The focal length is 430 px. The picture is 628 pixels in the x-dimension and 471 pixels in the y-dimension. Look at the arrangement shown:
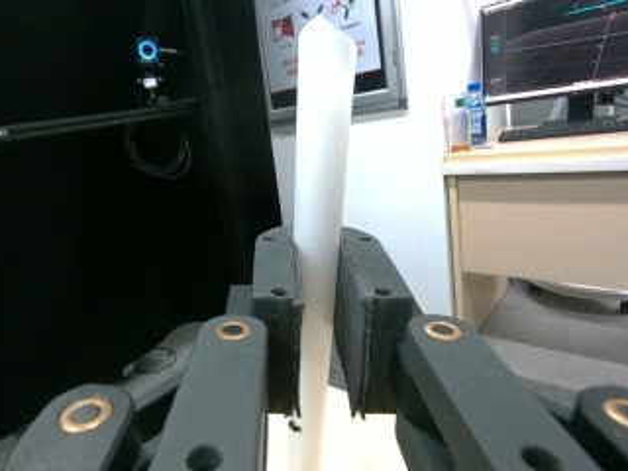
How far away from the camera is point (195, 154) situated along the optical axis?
1.66 metres

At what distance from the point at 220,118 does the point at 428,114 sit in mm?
735

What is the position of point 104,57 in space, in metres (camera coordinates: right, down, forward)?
(-0.680, -0.579, 1.328)

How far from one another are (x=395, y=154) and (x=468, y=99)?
28.7cm

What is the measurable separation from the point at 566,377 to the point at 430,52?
3.699ft

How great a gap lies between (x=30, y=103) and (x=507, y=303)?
1950 mm

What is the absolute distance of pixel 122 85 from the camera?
54.37 inches

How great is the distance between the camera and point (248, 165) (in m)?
1.67

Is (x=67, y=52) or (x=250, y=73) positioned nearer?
(x=67, y=52)

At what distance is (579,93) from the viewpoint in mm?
1529

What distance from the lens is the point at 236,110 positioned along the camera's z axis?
1610 mm

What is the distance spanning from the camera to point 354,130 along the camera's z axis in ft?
5.27

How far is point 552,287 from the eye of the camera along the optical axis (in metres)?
1.85

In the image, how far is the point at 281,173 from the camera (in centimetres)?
184.1

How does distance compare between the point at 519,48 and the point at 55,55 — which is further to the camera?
the point at 519,48

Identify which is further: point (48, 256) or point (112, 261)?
point (112, 261)

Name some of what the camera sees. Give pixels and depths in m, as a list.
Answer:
- desk (572, 207): 1.292 m
- monitor (591, 48): 1.450 m

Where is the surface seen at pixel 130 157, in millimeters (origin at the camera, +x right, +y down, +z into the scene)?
(-653, -276, 1464)
